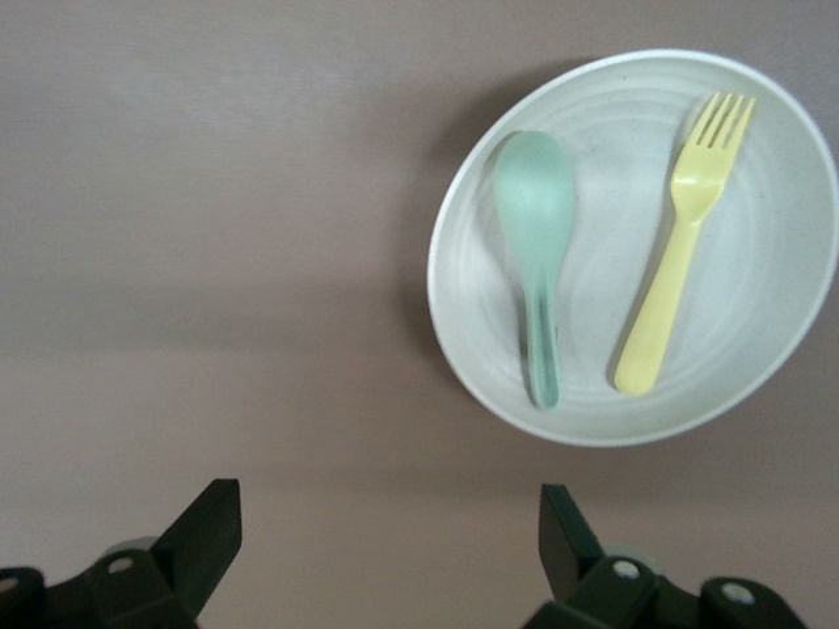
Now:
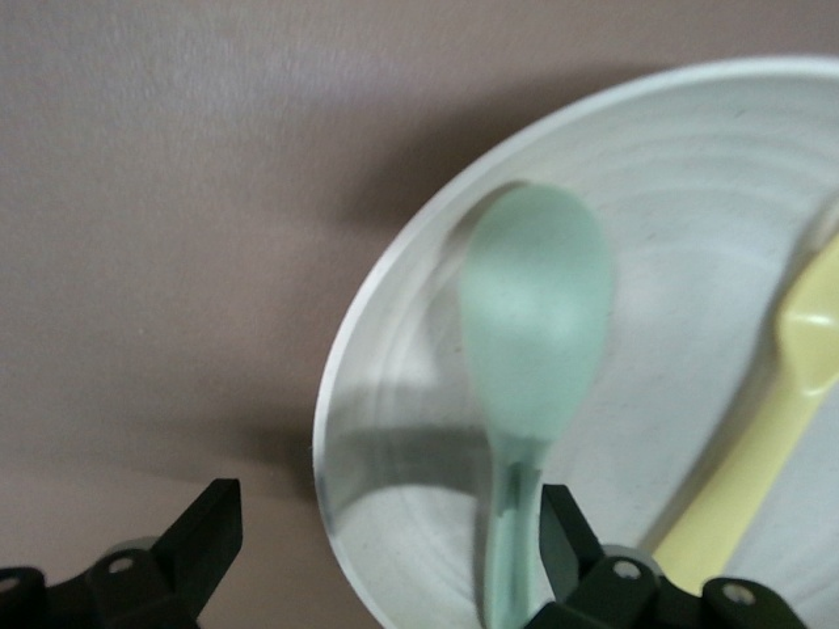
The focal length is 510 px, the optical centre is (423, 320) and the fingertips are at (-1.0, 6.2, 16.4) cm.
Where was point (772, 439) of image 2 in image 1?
[678, 255]
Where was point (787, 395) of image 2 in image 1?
[681, 227]
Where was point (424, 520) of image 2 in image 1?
[490, 338]
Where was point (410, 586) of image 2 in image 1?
[487, 375]
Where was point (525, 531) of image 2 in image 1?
[548, 333]
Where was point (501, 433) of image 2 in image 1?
[528, 267]
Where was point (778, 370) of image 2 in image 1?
[675, 214]
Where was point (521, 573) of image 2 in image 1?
[549, 359]
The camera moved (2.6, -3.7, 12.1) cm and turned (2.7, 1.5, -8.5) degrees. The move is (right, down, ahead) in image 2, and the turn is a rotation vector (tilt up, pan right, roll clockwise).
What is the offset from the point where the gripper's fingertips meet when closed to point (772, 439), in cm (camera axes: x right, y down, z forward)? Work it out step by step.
Same point in image 1: (678, 255)
Lens distortion: small
Corrected for the turn = (678, 255) rotated by (-2.7, -1.5, 8.5) degrees = (666, 317)
Shift in y = 317 - 439 = -122 px
Pixels from centre = 317 - 320 = -3 px
Depth = (focal length * move down - pixels from centre * move ahead) / shift = (510 * (-3.7) - (-3) * 12.1) / (-122) = (-1887 - (-36.3)) / (-122) = -1850.7 / (-122) = 15.2 cm
Right of the camera = (x - centre x) * depth / focal length = (772 - 423) * 15.2 / 510 = 10.4 cm
Down from the camera = (y - centre y) * depth / focal length = (439 - 320) * 15.2 / 510 = 3.5 cm
Offset = (right, down, depth) - fingertips = (10.4, 3.5, 15.2) - (-1.0, 6.2, 16.4) = (11.4, -2.7, -1.2) cm
If I closed now, would that point be between the fingertips? no
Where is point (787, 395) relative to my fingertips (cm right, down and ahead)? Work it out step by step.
Same point in image 1: (681, 227)
Lens distortion: small
Corrected for the turn = (681, 227) rotated by (-2.7, -1.5, 8.5) degrees = (672, 290)
Shift in x = 672 - 787 = -115 px
Pixels from centre = 672 - 423 = 249 px
Depth = (focal length * move right - pixels from centre * move ahead) / shift = (510 * 2.6 - 249 * 12.1) / (-115) = (1326 - 3012.9) / (-115) = -1686.9 / (-115) = 14.7 cm
Right of the camera = (x - centre x) * depth / focal length = (787 - 423) * 14.7 / 510 = 10.5 cm
Down from the camera = (y - centre y) * depth / focal length = (395 - 320) * 14.7 / 510 = 2.2 cm
Offset = (right, down, depth) - fingertips = (10.5, 2.2, 14.7) - (-1.0, 6.2, 16.4) = (11.5, -4.0, -1.7) cm
If I closed now, would that point be between the fingertips? no
